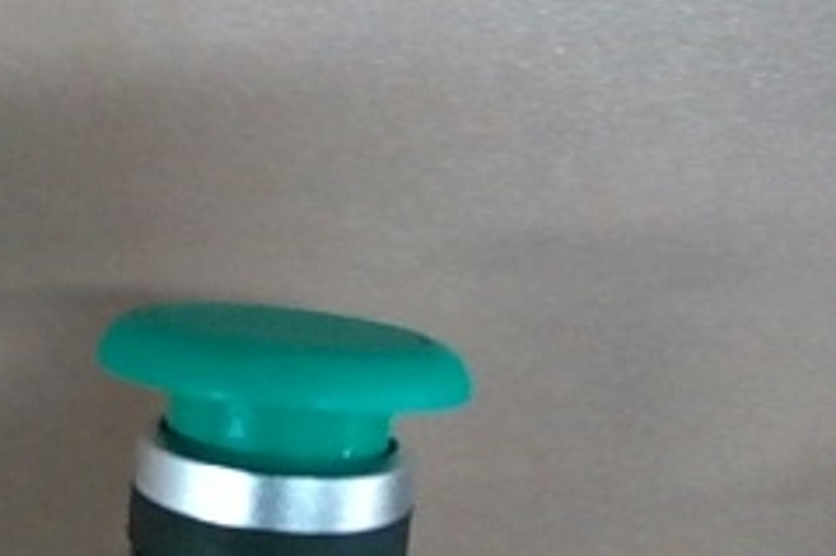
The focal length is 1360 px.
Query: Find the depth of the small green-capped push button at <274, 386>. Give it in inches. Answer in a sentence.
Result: The small green-capped push button at <274, 386> appears at a camera distance of 5.0 inches.
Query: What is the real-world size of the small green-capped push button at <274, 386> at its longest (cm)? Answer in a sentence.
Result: The span of the small green-capped push button at <274, 386> along its longest direction is 3.3 centimeters.
